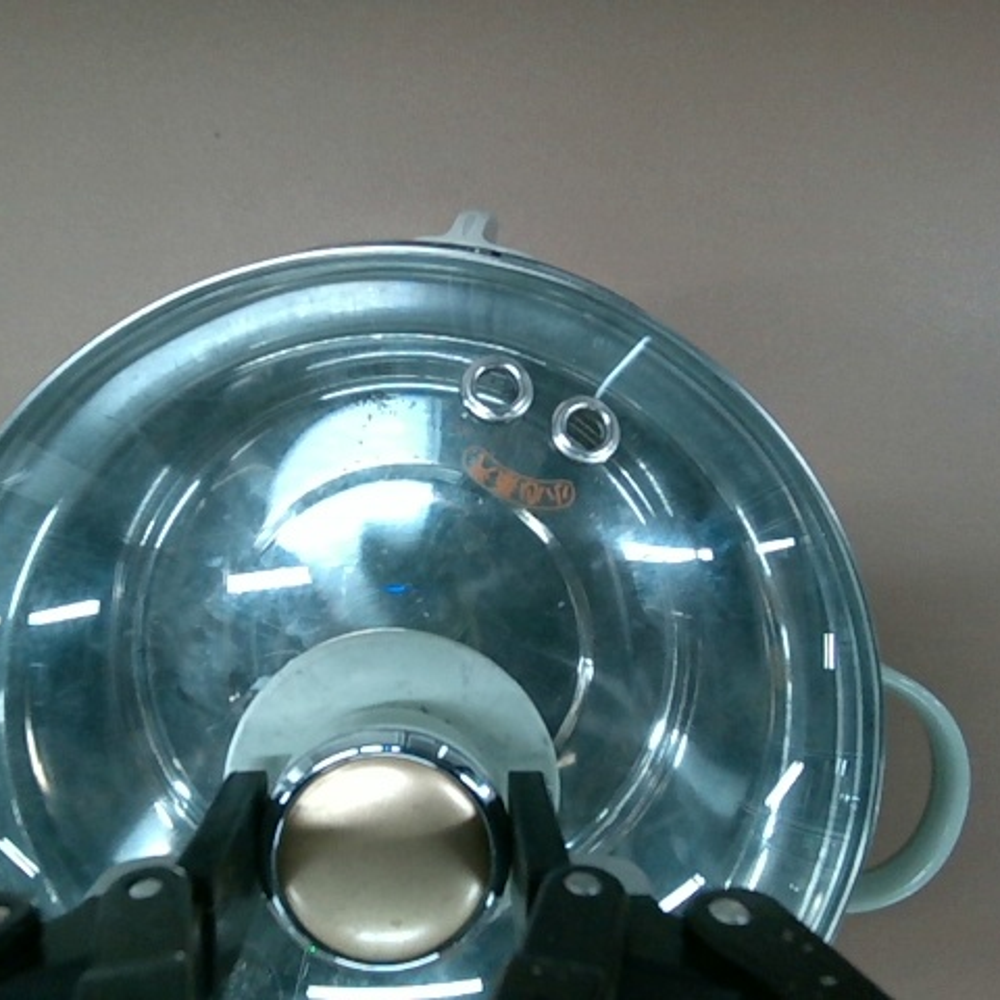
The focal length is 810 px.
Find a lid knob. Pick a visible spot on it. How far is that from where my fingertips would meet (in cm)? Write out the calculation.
Where the fingertips would meet: pixel (385, 814), depth ≈ 16.4 cm
Lid knob: pixel (390, 857), depth ≈ 13.9 cm
Forward = object depth − fingertip depth = 13.9 − 16.4 = -2.5 cm
Right of the fingertips ≈ 0.3 cm
Down from the fingertips ≈ -0.2 cm
Total distance = √(forward² + right² + down²) = √((-2.5)² + 0.3² + (-0.2)²) = 2.5 cm
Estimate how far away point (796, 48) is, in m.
0.323
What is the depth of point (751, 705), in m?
0.223
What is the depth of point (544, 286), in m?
0.196
